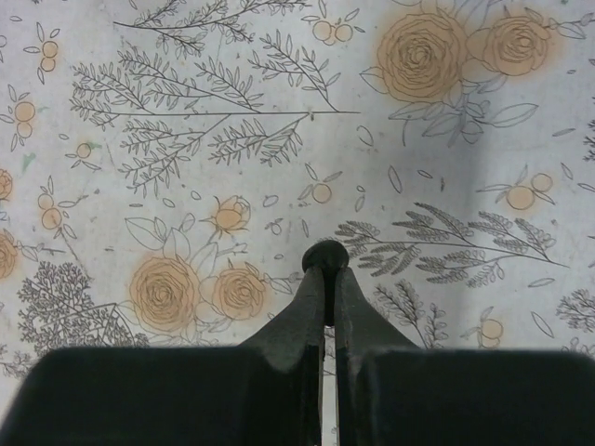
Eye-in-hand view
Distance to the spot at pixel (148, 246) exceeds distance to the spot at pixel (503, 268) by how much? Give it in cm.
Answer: around 4.5 centimetres
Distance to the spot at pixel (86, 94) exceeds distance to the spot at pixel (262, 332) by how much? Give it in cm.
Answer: around 13.5 centimetres
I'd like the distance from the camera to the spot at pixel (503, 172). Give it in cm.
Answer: around 17.1 centimetres
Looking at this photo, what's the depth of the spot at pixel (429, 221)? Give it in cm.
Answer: around 18.0 centimetres
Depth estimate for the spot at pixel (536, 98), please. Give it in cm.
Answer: around 16.7 centimetres
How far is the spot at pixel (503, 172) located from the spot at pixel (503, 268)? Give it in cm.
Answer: around 4.3 centimetres
